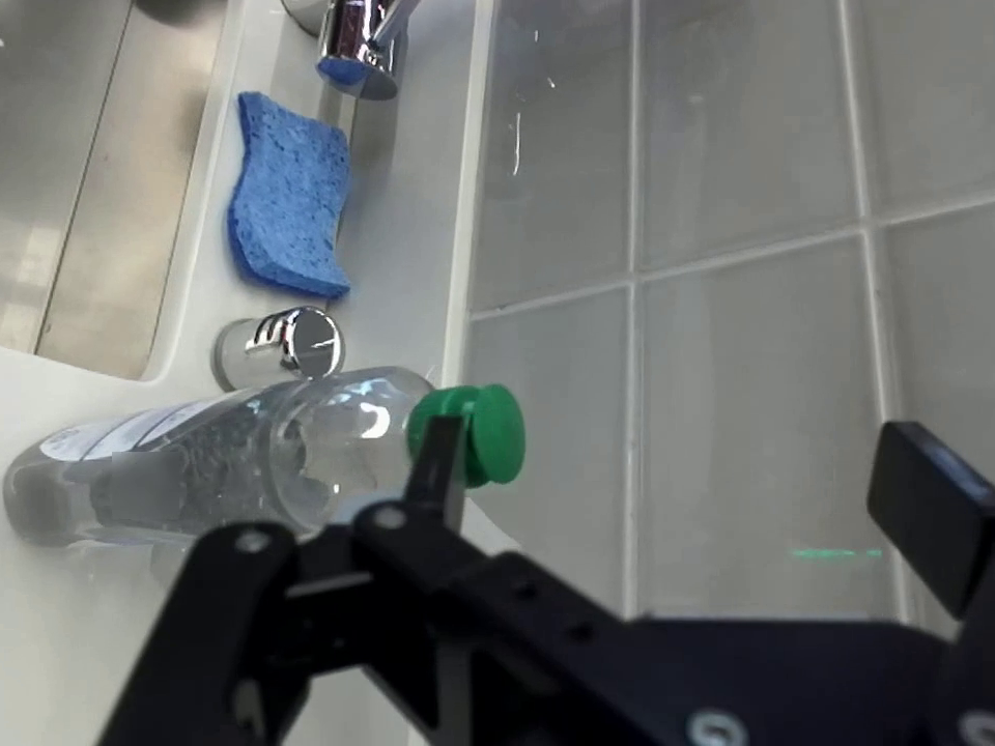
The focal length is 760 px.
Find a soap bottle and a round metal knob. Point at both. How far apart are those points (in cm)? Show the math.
Soap bottle: at (243, 457), depth ≈ 23.2 cm
Round metal knob: at (280, 346), depth ≈ 37.4 cm
Gap in the image plane ≈ 5.2 cm
Depth gap = 37.4 − 23.2 = 14.2 cm
Total distance = √(gap in the image plane² + depth gap²) = √(5.2² + 14.2²) = 15.1 cm
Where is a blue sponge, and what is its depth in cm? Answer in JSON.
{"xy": [288, 197], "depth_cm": 43.3}
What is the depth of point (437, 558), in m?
0.104
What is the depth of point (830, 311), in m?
0.300
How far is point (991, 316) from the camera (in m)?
0.267
